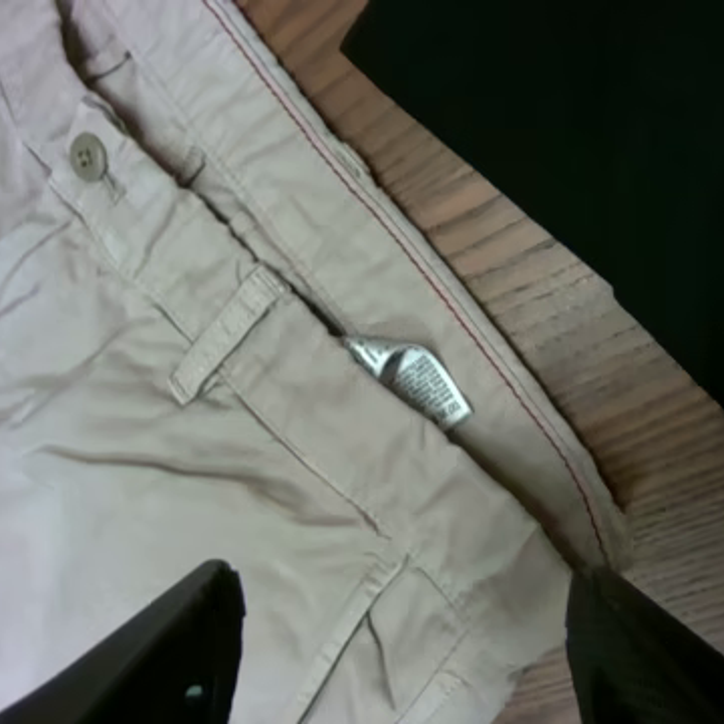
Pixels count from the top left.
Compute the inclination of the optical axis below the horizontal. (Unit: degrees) approx. 66 deg
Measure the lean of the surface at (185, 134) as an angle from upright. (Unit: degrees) approx. 82 deg
